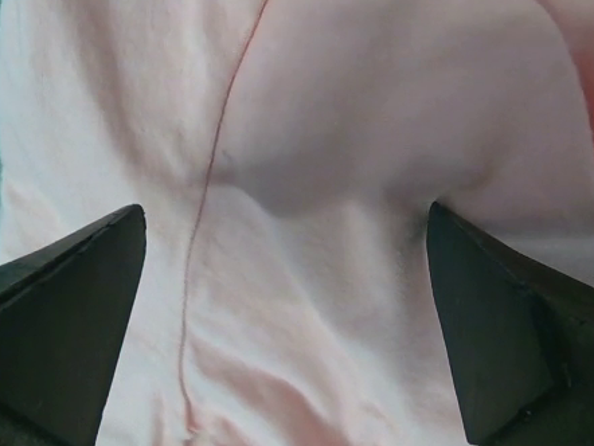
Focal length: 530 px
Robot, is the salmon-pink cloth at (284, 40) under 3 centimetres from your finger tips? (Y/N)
N
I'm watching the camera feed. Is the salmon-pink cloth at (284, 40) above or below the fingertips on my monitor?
above
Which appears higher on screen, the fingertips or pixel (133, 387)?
the fingertips
